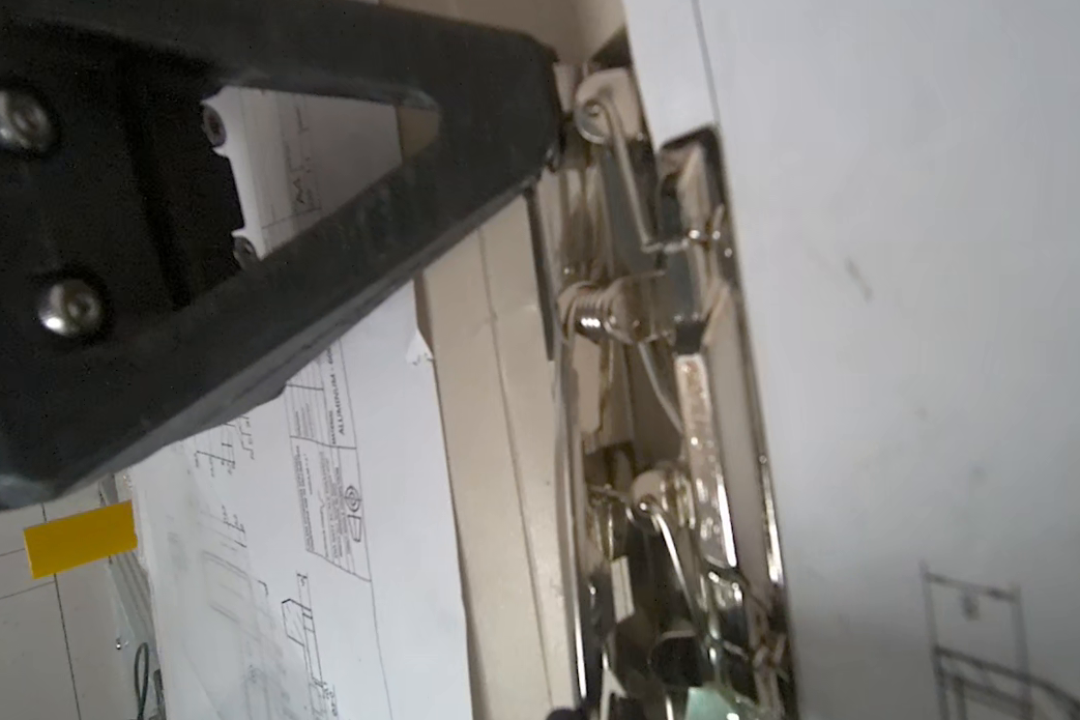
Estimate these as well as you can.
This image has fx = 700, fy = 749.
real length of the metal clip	3.0 in.
